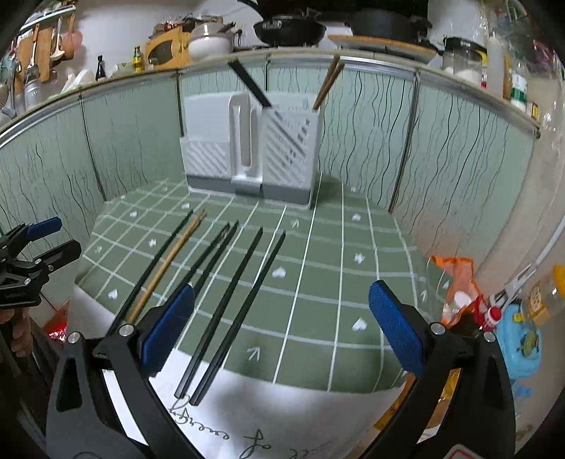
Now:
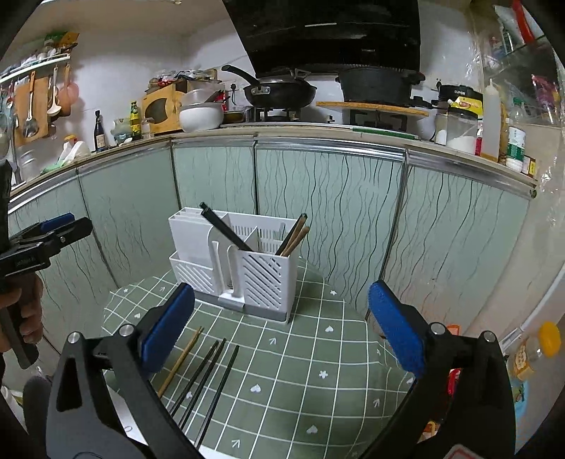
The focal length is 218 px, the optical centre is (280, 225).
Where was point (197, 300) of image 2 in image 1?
[204, 192]
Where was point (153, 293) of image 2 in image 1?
[154, 194]
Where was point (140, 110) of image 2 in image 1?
[143, 55]
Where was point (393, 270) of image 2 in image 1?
[406, 189]
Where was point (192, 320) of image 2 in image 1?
[199, 210]
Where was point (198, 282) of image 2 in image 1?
[210, 164]
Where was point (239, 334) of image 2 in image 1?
[254, 219]
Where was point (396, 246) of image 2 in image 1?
[410, 164]
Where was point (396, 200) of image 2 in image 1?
[409, 117]
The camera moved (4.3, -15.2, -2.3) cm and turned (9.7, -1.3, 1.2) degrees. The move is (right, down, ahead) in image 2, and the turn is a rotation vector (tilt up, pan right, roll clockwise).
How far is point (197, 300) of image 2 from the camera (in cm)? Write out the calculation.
Match in image 1: (204, 192)
Lens distortion: too large to triangulate
Depth by eye ≈ 42.3 cm
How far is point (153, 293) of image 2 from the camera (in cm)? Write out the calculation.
Match in image 1: (154, 194)
Lens distortion: too large to triangulate
Depth by eye ≈ 43.5 cm
